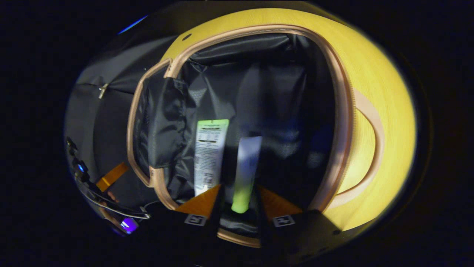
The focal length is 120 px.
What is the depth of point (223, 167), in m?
0.156
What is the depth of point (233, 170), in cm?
15.2
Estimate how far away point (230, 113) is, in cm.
16.3
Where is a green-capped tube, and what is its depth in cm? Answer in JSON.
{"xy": [246, 174], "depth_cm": 12.0}
